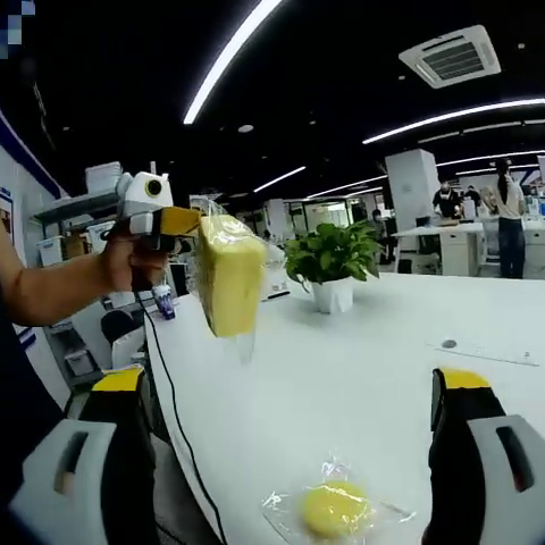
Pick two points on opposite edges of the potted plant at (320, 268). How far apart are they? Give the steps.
Physical size ≈ 32.5 cm
Opposite edges: (287, 270), (376, 265)
Size in the image = √((376 - 287)² + (270 - 265)²) = 89 px
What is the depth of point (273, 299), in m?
1.229
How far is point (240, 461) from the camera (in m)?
0.280
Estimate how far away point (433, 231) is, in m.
2.790
